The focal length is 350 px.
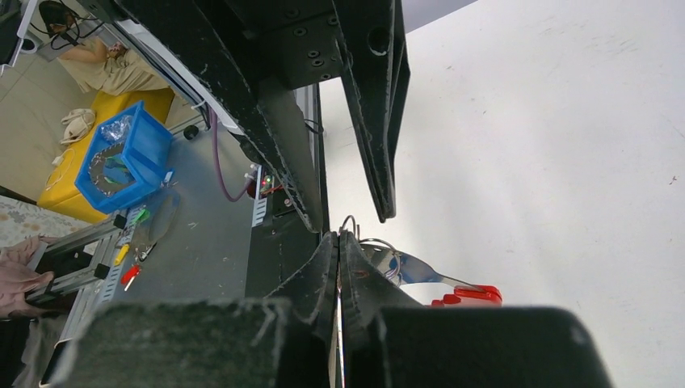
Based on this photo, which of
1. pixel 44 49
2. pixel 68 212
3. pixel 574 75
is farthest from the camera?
pixel 68 212

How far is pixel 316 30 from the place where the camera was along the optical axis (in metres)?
0.140

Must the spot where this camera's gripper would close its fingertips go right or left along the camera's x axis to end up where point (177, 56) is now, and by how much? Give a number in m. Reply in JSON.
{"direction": "left", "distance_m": 0.056}

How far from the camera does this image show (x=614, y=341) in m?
0.322

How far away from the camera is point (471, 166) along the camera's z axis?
1.606 ft

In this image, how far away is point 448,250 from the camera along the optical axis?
1.439 feet

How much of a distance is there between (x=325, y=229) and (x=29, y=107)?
9.275 feet

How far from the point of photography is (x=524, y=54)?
1.818 feet

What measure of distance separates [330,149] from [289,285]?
55.7 cm

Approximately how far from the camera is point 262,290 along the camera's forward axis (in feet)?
1.741

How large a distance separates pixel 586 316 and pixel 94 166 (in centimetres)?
98.3

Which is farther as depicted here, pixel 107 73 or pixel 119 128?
pixel 107 73

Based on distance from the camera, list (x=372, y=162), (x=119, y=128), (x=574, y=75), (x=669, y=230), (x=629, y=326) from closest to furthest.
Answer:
(x=372, y=162), (x=629, y=326), (x=669, y=230), (x=574, y=75), (x=119, y=128)

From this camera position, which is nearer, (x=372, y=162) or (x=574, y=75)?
(x=372, y=162)

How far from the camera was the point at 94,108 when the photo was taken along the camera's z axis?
2616mm

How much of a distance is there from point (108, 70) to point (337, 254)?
3.116 m

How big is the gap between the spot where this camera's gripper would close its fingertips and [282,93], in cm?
7.4

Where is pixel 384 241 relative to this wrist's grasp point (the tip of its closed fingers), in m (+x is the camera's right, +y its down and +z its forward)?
(0.058, 0.044, 0.335)

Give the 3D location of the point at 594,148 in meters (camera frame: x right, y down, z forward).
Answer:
(0.311, -0.060, 0.426)

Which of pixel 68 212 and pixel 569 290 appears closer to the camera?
pixel 569 290

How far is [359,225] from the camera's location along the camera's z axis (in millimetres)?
519

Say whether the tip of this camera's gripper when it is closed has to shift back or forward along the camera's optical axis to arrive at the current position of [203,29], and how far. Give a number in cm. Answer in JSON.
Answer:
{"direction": "back", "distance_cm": 3.6}

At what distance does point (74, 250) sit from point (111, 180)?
20.9 centimetres

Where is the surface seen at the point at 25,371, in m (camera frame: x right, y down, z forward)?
(-0.720, 0.395, 0.785)

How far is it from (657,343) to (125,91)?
3.112 m

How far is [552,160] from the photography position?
1.448 feet

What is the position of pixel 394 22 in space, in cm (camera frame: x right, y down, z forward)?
(1.8, -6.1, 12.0)
